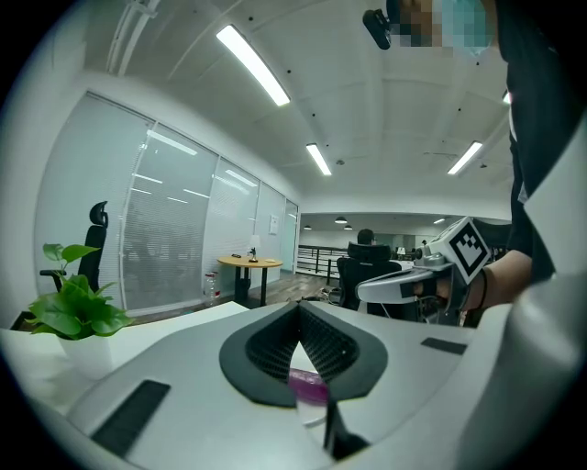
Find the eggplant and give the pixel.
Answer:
(309,390)

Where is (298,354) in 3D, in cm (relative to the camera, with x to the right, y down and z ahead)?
(0.8, 29.6, 27.7)

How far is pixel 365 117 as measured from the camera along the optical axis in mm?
2129

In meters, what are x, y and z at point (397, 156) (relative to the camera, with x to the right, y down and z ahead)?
(2.666, -2.034, 2.844)

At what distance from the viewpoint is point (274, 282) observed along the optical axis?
3.35m

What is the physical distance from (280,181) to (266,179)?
61.6 centimetres

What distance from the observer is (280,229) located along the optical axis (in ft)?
12.31

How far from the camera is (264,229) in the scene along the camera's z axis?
124.93 inches

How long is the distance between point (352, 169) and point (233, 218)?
3.48 metres

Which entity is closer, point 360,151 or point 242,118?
point 242,118

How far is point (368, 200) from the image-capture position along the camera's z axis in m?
3.81

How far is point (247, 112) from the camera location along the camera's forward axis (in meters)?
2.14

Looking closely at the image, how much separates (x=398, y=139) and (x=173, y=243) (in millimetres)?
4690

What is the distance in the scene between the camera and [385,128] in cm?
220.6

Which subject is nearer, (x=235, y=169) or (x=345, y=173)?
(x=235, y=169)

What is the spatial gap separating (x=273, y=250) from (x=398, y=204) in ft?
12.40

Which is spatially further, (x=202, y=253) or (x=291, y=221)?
(x=291, y=221)

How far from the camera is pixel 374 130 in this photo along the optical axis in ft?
7.79
